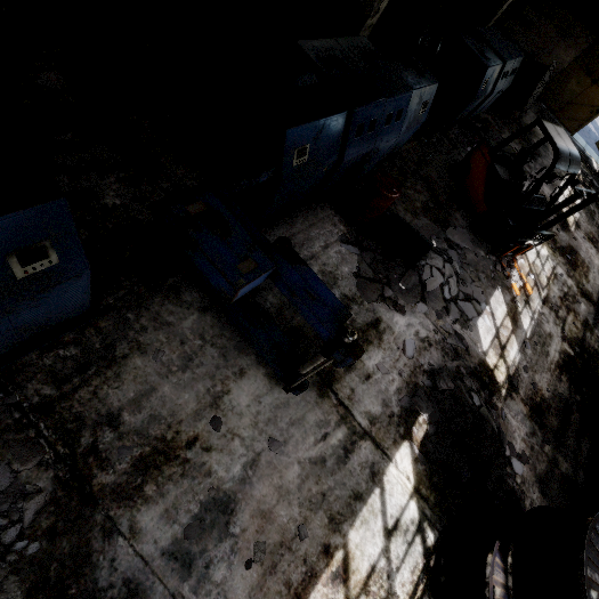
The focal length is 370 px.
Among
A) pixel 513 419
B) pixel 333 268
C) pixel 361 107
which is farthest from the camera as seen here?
pixel 513 419

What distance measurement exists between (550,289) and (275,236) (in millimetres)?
8084

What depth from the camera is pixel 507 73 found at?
37.8ft

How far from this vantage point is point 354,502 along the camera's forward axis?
4.84 m

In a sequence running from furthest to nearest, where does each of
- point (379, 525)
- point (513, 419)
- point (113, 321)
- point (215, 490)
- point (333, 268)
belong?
point (513, 419) → point (333, 268) → point (379, 525) → point (113, 321) → point (215, 490)

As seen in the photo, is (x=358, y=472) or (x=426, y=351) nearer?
(x=358, y=472)

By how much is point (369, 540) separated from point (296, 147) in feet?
17.4

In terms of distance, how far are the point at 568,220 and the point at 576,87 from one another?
886 centimetres

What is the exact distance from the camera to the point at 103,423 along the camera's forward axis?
3995 millimetres

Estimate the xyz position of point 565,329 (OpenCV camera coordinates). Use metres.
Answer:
(6.81, 0.75, 9.18)

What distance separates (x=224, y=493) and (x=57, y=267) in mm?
2954

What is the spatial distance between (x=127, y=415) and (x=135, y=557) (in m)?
1.35

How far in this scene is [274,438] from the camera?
471cm

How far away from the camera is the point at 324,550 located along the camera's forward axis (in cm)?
443

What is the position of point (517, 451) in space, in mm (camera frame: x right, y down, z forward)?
(3955, 2743, 6571)

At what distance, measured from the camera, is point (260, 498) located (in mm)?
4367

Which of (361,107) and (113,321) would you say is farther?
(361,107)

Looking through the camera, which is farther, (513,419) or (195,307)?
(513,419)

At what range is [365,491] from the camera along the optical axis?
4976 mm

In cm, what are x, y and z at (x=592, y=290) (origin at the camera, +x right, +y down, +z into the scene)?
(895, -28, 1090)

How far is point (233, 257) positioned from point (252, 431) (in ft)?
7.68

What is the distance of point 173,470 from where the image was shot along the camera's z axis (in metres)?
4.10

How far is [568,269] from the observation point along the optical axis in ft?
35.1
